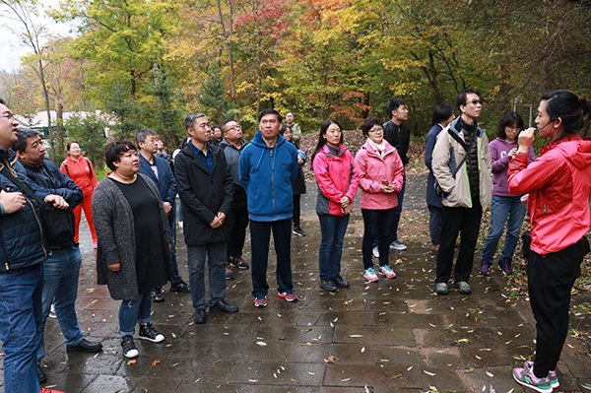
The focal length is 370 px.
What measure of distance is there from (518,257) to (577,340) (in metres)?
2.09

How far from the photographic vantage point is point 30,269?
8.66ft

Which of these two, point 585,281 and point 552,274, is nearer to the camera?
point 552,274

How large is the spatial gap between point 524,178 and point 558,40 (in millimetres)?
4551

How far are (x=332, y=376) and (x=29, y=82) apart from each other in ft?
131

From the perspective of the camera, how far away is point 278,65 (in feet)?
54.3

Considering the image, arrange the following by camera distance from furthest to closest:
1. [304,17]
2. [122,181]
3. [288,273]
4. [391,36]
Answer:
[304,17], [391,36], [288,273], [122,181]

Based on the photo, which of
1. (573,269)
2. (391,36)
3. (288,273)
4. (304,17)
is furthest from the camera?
(304,17)

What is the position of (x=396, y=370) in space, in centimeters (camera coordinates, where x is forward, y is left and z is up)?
(298, -82, -141)

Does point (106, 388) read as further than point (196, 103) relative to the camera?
No

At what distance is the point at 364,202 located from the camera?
4.80 m

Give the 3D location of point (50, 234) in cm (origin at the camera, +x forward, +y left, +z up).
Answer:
(288, 191, -30)

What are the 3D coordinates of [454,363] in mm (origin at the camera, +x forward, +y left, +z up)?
(3035, -1309, -1378)

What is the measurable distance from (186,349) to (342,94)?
16160 mm

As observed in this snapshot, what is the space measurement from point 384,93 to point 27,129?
17194mm

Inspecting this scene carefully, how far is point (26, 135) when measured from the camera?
3127mm

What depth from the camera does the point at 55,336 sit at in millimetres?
3910

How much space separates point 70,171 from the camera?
6.31 meters

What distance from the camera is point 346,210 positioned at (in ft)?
14.8

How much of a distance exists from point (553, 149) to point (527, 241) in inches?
30.3

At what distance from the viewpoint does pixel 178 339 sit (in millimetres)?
3703

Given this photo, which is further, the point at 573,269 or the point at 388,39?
the point at 388,39

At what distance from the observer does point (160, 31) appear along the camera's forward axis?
67.1 ft
